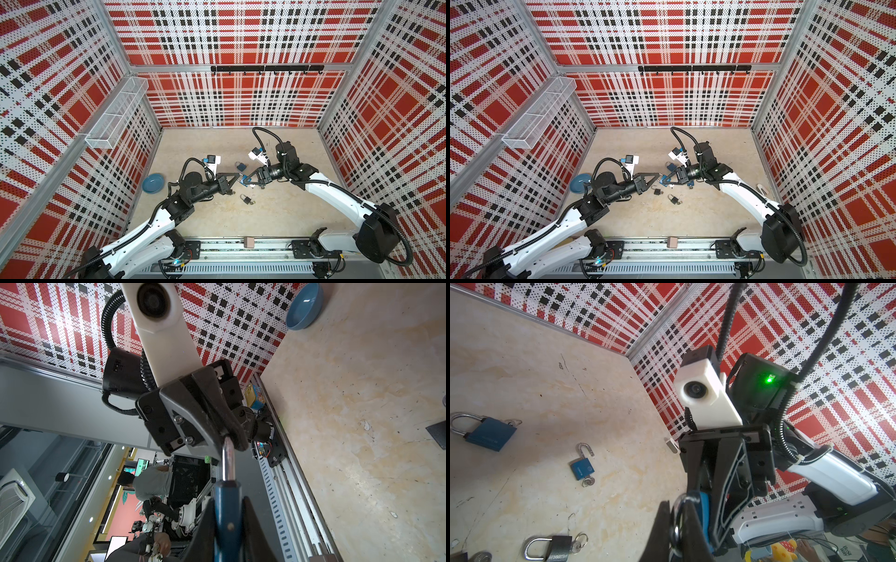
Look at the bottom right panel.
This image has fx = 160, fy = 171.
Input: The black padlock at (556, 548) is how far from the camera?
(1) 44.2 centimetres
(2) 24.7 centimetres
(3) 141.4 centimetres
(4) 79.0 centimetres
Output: 2
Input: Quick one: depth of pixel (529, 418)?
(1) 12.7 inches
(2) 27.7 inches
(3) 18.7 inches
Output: 1
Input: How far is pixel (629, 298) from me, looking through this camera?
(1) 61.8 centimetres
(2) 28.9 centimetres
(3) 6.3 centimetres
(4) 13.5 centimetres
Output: 1
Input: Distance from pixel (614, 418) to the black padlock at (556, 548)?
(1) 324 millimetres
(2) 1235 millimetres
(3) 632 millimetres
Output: 1
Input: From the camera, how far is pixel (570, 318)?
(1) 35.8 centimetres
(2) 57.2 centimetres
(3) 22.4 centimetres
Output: 2
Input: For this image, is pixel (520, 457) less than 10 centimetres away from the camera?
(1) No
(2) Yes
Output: 1
